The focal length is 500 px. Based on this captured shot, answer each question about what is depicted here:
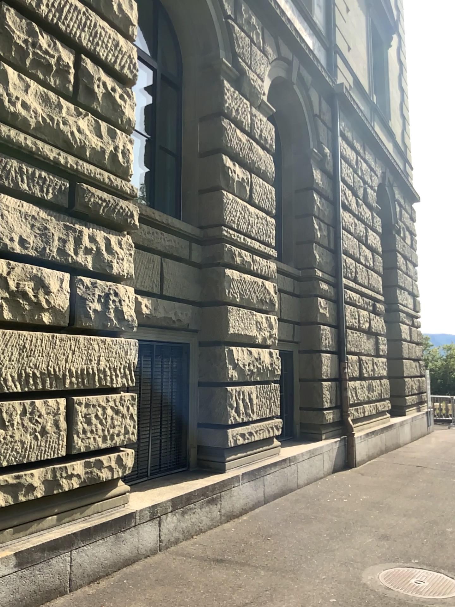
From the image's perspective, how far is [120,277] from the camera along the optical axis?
4805 millimetres

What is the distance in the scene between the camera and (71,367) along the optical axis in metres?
4.09

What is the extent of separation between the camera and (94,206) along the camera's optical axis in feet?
15.0

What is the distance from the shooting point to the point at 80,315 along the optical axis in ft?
13.9

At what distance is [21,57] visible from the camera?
158 inches

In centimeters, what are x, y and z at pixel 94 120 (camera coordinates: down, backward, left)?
(-166, -474, 124)

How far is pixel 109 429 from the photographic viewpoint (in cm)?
443

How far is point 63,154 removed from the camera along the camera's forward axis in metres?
4.32

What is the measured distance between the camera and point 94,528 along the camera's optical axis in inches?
157

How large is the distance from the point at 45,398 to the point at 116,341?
0.92m

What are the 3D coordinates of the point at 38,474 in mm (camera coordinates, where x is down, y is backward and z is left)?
(1323, -3754, 1409)

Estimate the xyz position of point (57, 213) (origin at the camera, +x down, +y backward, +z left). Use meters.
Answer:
(-0.69, -4.17, 1.41)

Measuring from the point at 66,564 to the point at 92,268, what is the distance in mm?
2358

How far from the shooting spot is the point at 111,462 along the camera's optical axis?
442 cm
